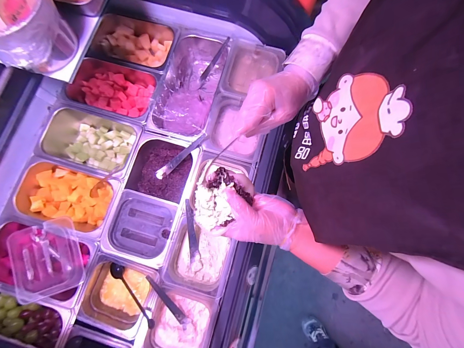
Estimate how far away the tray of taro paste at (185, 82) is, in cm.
67.8
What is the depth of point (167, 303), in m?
0.529
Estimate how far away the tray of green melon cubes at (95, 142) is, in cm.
63.8
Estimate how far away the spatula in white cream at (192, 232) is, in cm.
55.6
